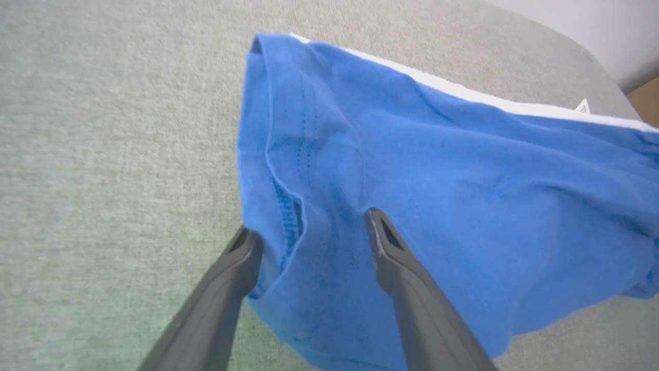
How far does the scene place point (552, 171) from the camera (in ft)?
0.460

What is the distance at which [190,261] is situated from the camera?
0.346ft

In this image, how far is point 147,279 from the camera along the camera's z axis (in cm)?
9.9

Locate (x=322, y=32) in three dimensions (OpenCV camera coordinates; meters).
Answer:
(-0.005, -0.107, 0.181)

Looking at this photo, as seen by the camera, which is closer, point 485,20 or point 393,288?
point 393,288

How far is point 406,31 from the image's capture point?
0.714 feet

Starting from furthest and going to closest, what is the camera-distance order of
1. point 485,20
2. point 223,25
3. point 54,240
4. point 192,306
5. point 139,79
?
point 485,20 → point 223,25 → point 139,79 → point 54,240 → point 192,306

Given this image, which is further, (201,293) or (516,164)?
(516,164)

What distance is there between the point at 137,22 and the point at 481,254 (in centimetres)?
21.9

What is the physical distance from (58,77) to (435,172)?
0.628 ft

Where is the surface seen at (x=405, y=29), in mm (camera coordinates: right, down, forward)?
(64, -133, 219)

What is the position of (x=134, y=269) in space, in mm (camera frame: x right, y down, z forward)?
(-79, 34, 98)

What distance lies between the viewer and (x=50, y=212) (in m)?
0.096

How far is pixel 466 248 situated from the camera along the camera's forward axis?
0.118 meters

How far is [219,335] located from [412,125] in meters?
0.131

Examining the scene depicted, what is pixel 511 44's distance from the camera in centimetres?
28.5

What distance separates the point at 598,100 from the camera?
31.1 cm

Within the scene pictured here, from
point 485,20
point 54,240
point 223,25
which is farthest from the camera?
point 485,20

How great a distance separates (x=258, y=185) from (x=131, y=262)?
0.061 metres

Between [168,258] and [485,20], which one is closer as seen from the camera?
[168,258]

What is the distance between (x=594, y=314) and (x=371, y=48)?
9.85 inches

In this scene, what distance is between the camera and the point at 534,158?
0.466 feet

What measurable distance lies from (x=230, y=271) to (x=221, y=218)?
4.9 cm
